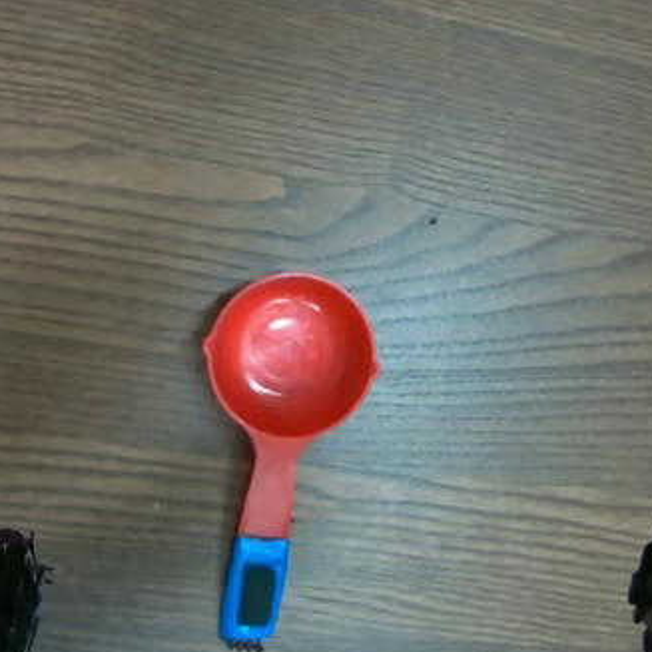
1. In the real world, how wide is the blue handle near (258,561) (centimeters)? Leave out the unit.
2.1
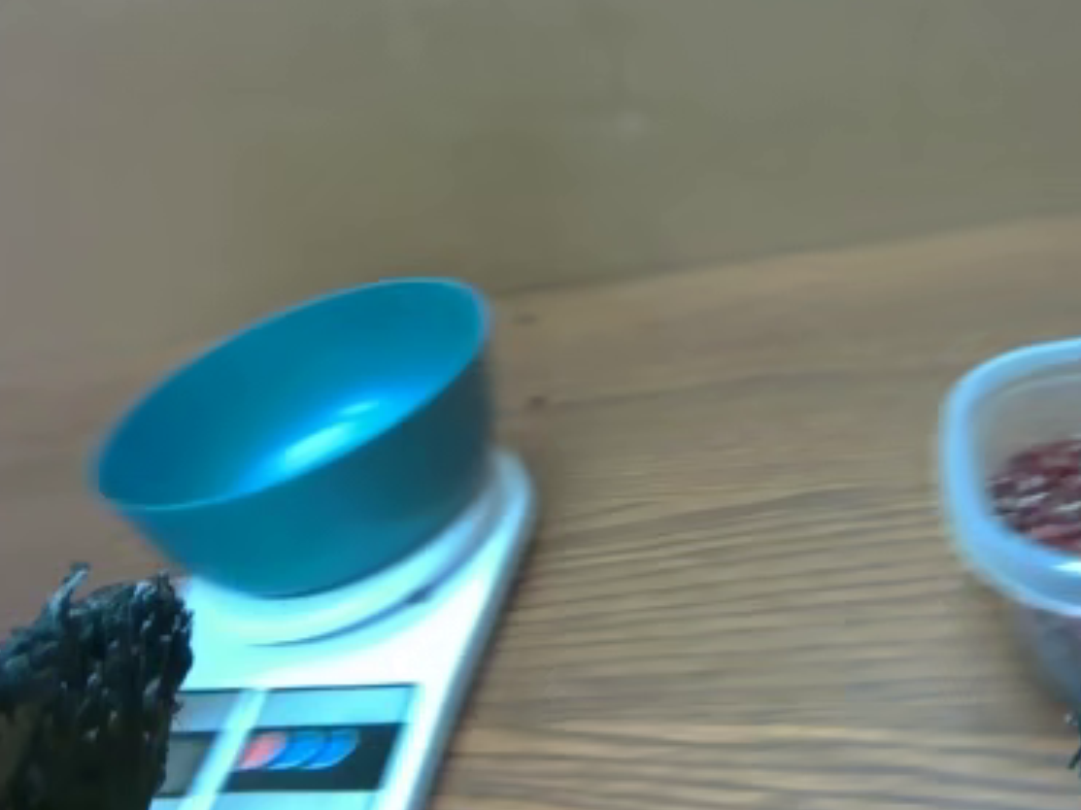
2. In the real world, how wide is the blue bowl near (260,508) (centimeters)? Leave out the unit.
13.2
